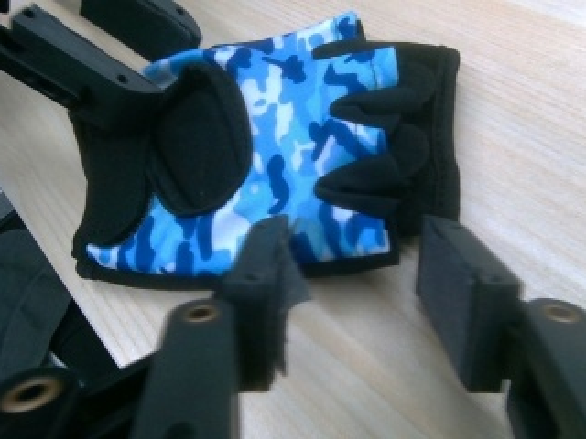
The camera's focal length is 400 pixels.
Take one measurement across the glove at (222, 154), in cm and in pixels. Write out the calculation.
Actual size ≈ 12.5 cm
Edge pixels: (84, 167), (449, 134)
Size in the image = √((449 - 84)² + (167 - 134)²) = 366 px
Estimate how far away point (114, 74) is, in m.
0.117
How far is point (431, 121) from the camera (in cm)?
12.4
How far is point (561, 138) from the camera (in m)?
0.126
